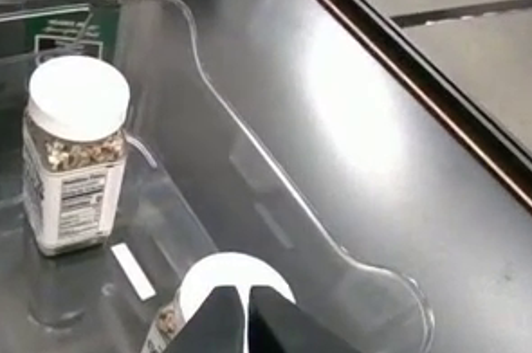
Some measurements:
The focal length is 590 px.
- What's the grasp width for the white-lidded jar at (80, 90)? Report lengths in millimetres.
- Looks like 50 millimetres.
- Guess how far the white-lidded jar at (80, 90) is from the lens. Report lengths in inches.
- It's 10.7 inches away.
